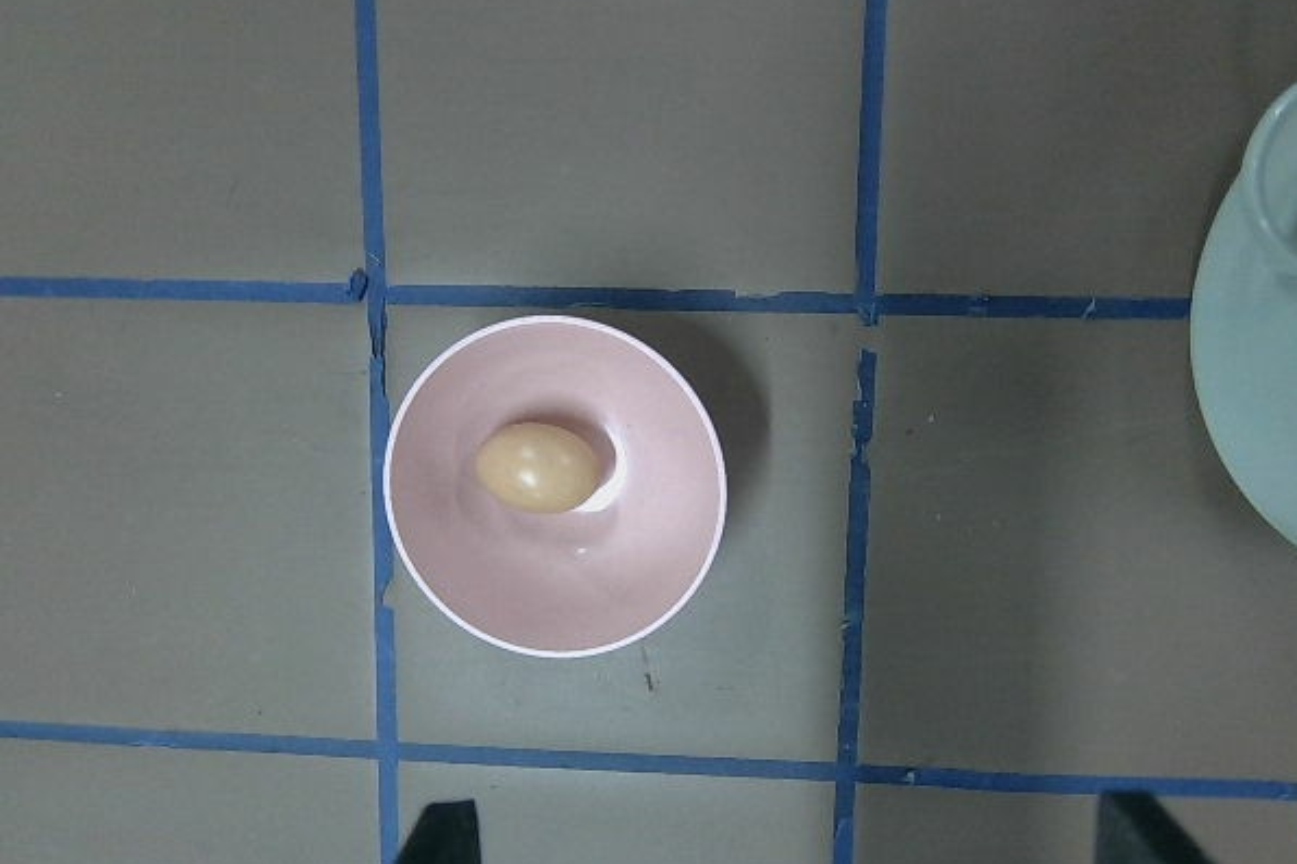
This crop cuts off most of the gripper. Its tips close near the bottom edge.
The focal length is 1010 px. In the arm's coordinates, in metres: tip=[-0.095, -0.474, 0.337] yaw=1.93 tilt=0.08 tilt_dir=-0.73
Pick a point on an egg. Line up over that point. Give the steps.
Egg: at (538, 468)
Spot straight below the gripper: (775, 480)
Error right in the image ≈ -0.110 m
Error up in the image ≈ 0.012 m
Image right, in the arm's axes = (cos(yaw), sin(yaw)) = (cos(1.93), sin(1.93)) = (-0.352, 0.936)
Image up, in the arm's axes = (-sin(yaw), cos(yaw)) = (-0.936, -0.352)
Move = error right × image right + error up × image up = -0.110 × (-0.352, 0.936) + 0.012 × (-0.936, -0.352) = (0.027, -0.107) m
Target = tip + move = (-0.095, -0.474) + (0.027, -0.107) = (-0.068, -0.581) m
Length of the move = √(0.027² + (-0.107)²) = 0.110 m
Lined up before the move (within 0.02 m)? 0.110 ≥ 0.02, so no
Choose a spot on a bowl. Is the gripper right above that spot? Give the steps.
Bowl: at (582, 579)
Spot straight below the gripper: (775, 480)
Error right in the image ≈ -0.094 m
Error up in the image ≈ -0.047 m
Image right, in the arm's axes = (cos(yaw), sin(yaw)) = (cos(1.93), sin(1.93)) = (-0.352, 0.936)
Image up, in the arm's axes = (-sin(yaw), cos(yaw)) = (-0.936, -0.352)
Move = error right × image right + error up × image up = -0.094 × (-0.352, 0.936) + (-0.047) × (-0.936, -0.352) = (0.077, -0.071) m
Target = tip + move = (-0.095, -0.474) + (0.077, -0.071) = (-0.018, -0.545) m
Length of the move = √(0.077² + (-0.071)²) = 0.105 m
Lined up (within 0.02 m)? 0.105 ≥ 0.02, so no
